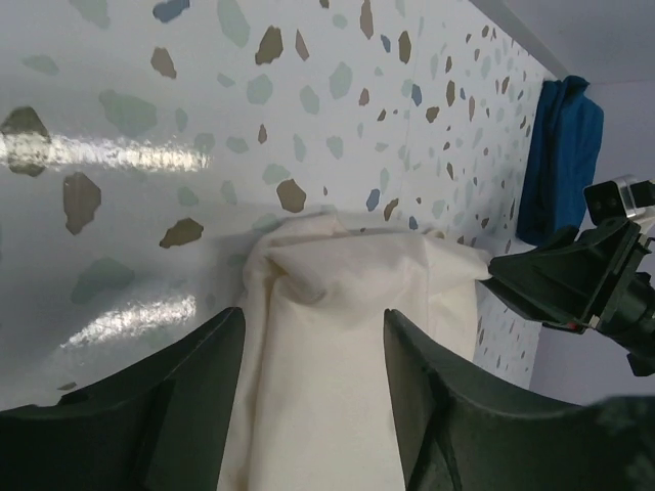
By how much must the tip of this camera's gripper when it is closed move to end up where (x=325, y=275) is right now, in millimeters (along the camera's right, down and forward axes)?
(4, -12, 42)

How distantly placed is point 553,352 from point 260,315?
2.346 feet

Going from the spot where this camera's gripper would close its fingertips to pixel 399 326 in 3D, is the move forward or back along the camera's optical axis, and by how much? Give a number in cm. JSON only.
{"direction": "back", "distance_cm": 2.8}

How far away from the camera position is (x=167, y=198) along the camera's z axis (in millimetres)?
159

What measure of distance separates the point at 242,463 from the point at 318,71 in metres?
0.206

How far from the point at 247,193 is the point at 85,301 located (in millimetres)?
79

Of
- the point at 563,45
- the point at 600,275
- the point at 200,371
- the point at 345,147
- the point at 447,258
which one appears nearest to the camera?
the point at 200,371

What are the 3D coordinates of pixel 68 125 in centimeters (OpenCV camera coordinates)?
(-8.7, -4.0, 12.9)

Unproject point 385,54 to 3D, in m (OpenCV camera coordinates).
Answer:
(0.031, -0.118, 0.240)

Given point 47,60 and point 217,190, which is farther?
point 217,190

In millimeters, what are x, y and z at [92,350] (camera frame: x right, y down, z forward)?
(-91, 38, 148)

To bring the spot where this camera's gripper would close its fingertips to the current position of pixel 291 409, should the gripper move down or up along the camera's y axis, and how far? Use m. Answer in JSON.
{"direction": "down", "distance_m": 0.058}

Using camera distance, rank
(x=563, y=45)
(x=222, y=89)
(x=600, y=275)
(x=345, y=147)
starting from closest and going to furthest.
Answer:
(x=222, y=89), (x=345, y=147), (x=600, y=275), (x=563, y=45)

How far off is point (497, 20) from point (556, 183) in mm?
202

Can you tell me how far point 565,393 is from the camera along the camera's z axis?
0.726 m

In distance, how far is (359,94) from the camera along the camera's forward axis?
9.07 inches

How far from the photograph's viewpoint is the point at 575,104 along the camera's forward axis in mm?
474

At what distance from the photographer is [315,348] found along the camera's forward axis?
0.209 metres

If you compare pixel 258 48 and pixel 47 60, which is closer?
pixel 47 60

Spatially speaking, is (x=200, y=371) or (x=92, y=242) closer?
(x=200, y=371)

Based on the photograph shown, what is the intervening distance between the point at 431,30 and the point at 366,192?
12.5cm

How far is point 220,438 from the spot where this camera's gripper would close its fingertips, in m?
0.051

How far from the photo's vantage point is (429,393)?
0.080 metres

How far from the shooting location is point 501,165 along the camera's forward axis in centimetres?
41.2

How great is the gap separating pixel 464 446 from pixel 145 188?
140 mm

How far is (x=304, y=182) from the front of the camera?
212 millimetres

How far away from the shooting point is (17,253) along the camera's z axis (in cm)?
12.6
